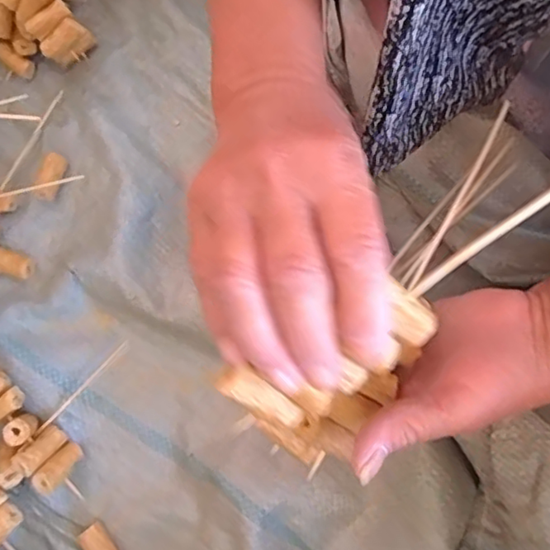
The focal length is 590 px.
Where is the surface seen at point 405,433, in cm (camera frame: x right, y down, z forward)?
(6.1, 7.5, 28.2)

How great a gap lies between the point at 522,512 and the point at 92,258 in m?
0.357

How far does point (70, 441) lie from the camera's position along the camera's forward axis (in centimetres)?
46.8

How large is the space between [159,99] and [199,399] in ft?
0.886

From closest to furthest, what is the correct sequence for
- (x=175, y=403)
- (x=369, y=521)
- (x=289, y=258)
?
(x=289, y=258), (x=369, y=521), (x=175, y=403)

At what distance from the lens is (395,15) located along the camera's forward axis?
0.253 metres

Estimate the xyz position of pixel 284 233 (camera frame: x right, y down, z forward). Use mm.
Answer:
(4, -16, 219)

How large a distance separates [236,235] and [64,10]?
366mm

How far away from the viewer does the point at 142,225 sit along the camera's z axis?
489 millimetres

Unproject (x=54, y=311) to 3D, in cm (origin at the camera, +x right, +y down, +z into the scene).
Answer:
(-18.4, 3.0, 49.4)

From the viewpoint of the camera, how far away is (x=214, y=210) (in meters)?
0.237

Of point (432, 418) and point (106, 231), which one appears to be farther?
point (106, 231)

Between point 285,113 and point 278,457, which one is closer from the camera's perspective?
point 285,113

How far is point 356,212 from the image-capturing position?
0.219m

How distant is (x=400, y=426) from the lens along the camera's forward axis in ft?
0.925

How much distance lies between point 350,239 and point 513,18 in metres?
0.171

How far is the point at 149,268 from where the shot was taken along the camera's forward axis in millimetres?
477

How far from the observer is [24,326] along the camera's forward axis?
48.7 cm

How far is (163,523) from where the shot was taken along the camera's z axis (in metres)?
0.460

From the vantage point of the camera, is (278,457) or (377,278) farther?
(278,457)

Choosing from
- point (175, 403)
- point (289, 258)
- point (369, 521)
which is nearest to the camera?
point (289, 258)

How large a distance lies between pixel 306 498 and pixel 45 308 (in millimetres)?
258

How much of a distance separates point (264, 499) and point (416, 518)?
107mm
